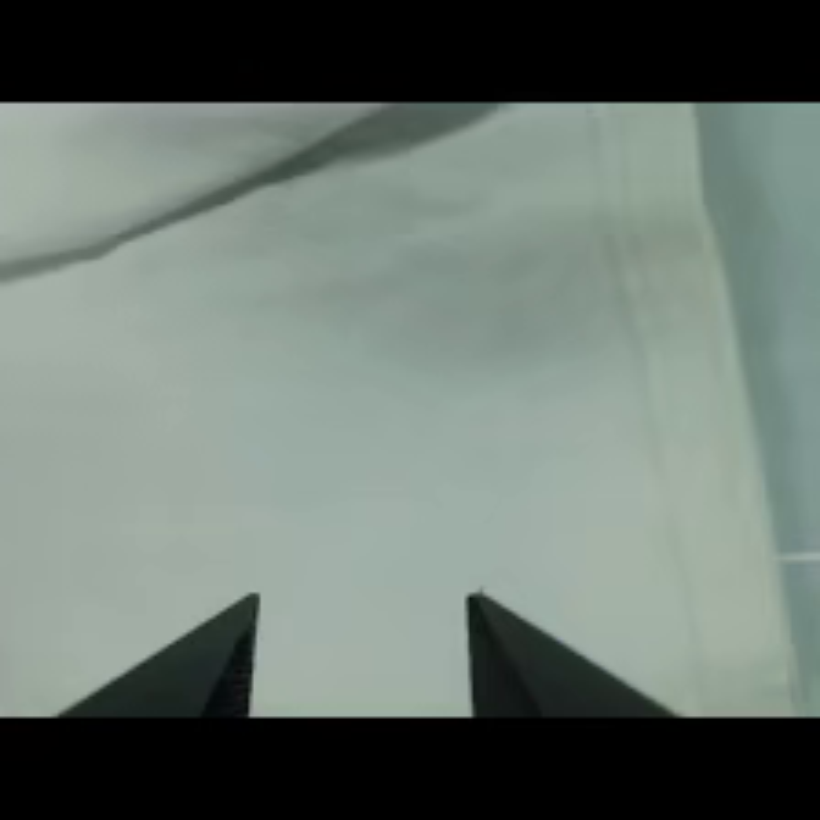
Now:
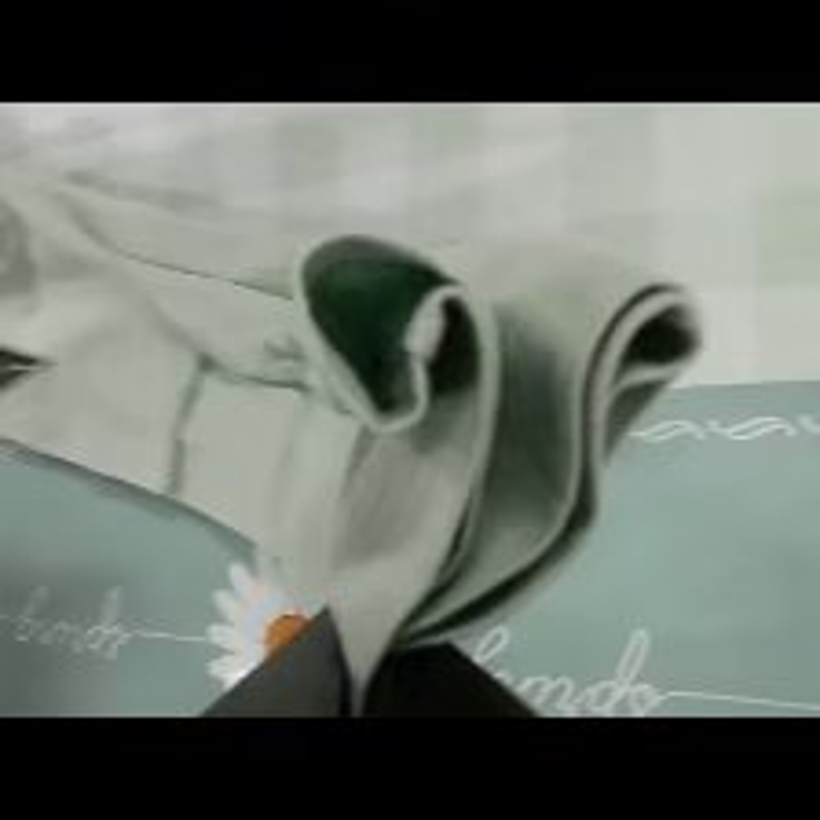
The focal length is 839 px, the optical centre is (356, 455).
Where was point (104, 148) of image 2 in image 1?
out of view
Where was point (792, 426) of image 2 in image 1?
out of view
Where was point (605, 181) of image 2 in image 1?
out of view
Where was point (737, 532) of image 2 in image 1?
[686, 313]
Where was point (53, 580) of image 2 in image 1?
out of view
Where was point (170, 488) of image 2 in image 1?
out of view
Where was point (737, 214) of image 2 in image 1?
out of view
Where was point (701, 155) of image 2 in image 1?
out of view
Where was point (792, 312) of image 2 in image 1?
out of view
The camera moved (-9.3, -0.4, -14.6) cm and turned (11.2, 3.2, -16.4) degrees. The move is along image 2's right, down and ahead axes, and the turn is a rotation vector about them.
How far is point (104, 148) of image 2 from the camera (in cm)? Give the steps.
Same point in image 1: out of view, so can't triangulate
Estimated depth ≈ 53.0 cm
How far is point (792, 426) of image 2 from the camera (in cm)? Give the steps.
Same point in image 1: out of view, so can't triangulate
Estimated depth ≈ 35.3 cm
